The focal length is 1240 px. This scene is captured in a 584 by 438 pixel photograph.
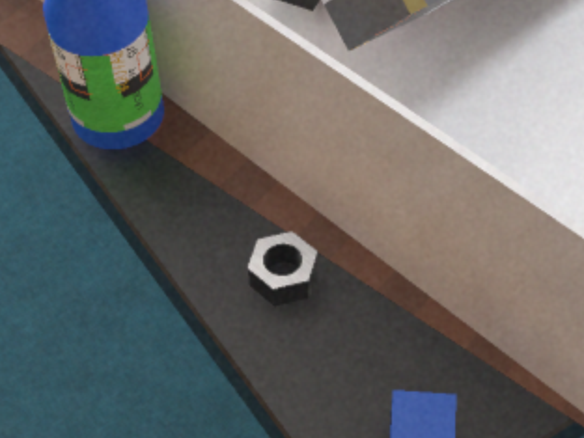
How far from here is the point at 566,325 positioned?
565 mm

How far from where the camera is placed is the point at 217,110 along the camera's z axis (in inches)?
27.34

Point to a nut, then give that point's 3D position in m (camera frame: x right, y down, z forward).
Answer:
(282, 254), at (-0.005, 0.019, 0.653)

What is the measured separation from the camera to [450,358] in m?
0.621

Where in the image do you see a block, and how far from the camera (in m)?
(422,435), 0.564 m

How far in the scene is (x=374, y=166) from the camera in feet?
1.984

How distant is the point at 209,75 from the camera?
0.675 meters

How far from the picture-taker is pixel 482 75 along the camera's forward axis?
73.1 cm

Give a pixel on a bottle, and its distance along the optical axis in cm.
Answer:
(101,41), 64.1 cm

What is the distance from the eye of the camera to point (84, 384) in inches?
56.86
